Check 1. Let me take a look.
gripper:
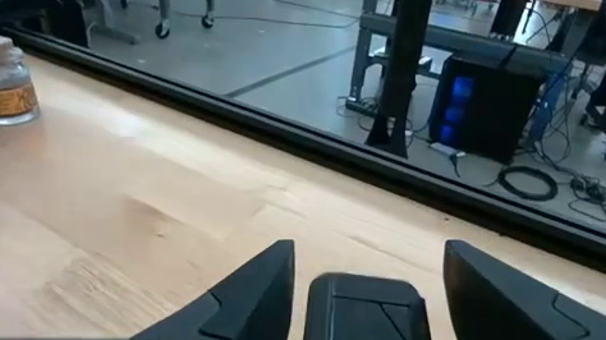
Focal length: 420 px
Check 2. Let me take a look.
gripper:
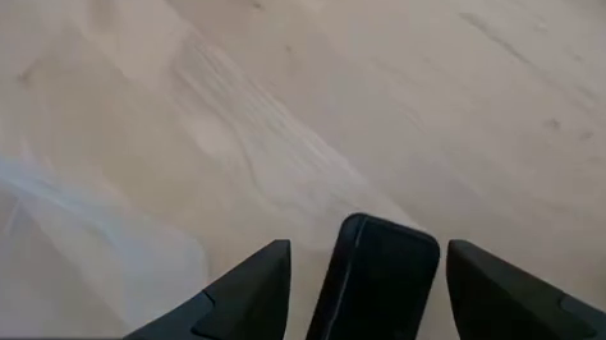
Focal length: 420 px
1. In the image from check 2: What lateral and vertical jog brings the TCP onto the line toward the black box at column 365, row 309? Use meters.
left 0.000; down 0.022
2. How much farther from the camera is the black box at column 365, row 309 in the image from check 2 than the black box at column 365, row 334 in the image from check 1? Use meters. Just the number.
0.020
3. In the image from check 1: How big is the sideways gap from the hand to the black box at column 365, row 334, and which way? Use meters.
left 0.002
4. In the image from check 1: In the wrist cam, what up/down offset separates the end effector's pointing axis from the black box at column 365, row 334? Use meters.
down 0.015
